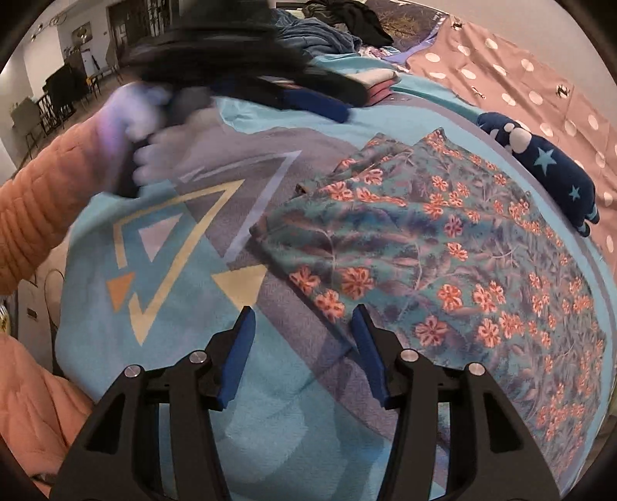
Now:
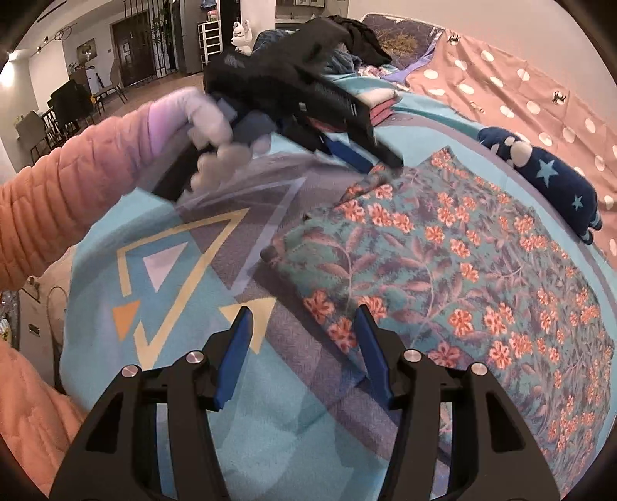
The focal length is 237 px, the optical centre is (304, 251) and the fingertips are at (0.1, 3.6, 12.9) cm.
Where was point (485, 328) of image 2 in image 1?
[475, 304]
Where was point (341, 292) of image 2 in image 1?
[324, 266]
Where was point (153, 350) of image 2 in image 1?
[147, 319]
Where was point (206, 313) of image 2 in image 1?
[199, 281]
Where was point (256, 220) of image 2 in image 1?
[250, 191]
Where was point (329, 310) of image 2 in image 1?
[315, 282]
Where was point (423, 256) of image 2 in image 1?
[410, 234]
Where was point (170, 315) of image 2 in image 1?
[164, 284]
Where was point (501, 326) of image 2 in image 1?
[491, 305]
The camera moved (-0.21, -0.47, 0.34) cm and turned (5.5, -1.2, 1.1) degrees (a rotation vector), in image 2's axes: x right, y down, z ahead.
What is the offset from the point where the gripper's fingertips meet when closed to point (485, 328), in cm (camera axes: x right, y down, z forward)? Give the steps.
In image 1: (475, 304)
Lens distortion: too large to triangulate
Estimated depth ~ 11.3 cm
Right of the camera ~ 11.6 cm
Down from the camera ~ 4.9 cm
From the fingertips = (right, down, depth) - fingertips = (11.6, 4.9, 11.3) - (0.1, 3.6, 12.9) = (11.5, 1.3, -1.6) cm
Would the fingertips close on that exact spot? no
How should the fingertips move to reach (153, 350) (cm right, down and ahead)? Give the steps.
In image 1: (147, 319)
Lens distortion: too large to triangulate
Estimated depth ~ 11.4 cm
Right of the camera ~ -9.3 cm
Down from the camera ~ 6.1 cm
From the fingertips = (right, down, depth) - fingertips = (-9.3, 6.1, 11.4) - (0.1, 3.6, 12.9) = (-9.4, 2.5, -1.5) cm
Would the fingertips close on that exact spot? no
